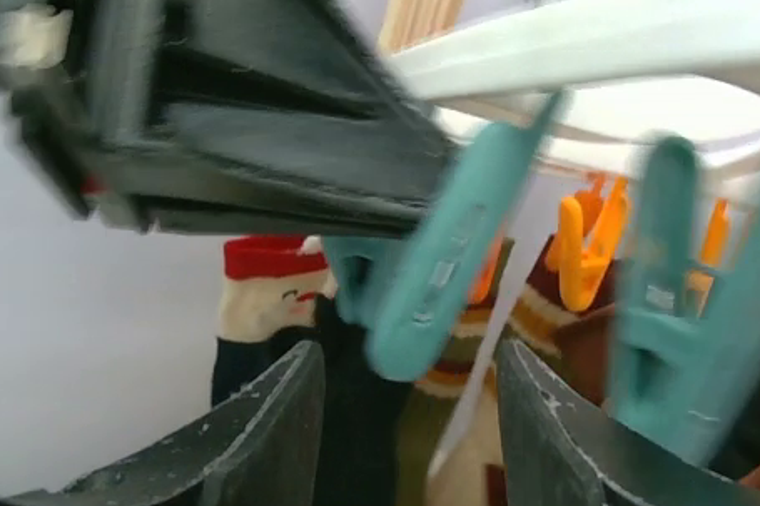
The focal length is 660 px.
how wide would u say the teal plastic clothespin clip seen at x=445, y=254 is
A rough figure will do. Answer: 15 mm
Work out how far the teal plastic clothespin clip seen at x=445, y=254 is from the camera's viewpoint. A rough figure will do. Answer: 146 mm
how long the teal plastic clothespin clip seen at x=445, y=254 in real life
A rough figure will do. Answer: 64 mm
